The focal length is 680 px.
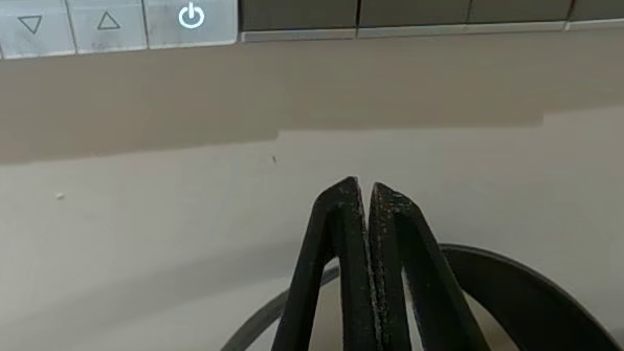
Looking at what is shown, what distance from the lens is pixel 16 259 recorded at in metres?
0.217

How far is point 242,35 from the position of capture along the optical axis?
162mm

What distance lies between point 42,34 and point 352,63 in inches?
3.26

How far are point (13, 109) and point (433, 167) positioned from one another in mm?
130

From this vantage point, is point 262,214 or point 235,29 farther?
point 262,214

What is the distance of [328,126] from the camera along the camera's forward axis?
20.7cm

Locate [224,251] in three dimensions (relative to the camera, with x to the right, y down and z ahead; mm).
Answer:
(-30, 27, 235)

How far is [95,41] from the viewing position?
15.3 cm

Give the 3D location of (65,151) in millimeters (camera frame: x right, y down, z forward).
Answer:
(-70, -7, 193)

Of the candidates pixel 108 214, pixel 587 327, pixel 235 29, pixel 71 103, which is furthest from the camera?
pixel 587 327

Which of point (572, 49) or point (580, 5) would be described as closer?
point (580, 5)

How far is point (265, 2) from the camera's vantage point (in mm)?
158

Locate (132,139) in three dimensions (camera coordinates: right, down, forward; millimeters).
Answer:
(-51, -10, 195)

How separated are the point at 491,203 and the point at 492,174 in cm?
1.5

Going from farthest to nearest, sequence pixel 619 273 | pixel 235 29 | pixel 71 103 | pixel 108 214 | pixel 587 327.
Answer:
pixel 619 273 → pixel 587 327 → pixel 108 214 → pixel 71 103 → pixel 235 29

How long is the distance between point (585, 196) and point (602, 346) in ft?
0.183

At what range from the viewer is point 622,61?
215 mm

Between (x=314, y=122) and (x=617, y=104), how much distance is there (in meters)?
0.103

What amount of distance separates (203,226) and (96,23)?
9.0 cm

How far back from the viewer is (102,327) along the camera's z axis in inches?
9.78

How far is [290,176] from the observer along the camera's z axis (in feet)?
0.715

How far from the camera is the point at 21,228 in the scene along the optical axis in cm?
20.8

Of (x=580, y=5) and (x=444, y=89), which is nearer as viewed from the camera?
(x=580, y=5)
